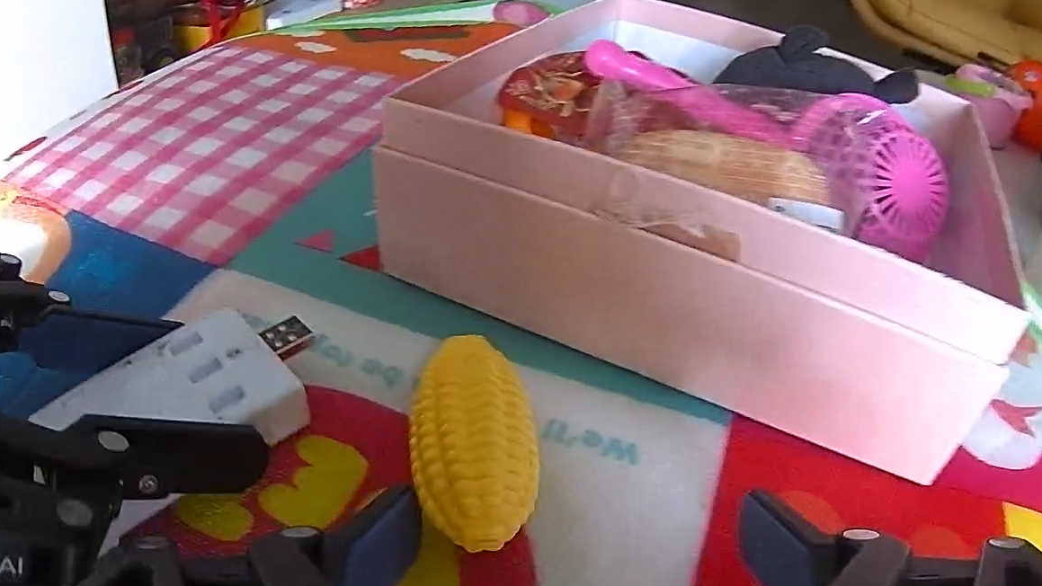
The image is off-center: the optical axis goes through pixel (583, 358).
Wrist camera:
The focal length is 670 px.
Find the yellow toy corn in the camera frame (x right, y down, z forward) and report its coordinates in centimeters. [-2.2, 1.7, 14.1]
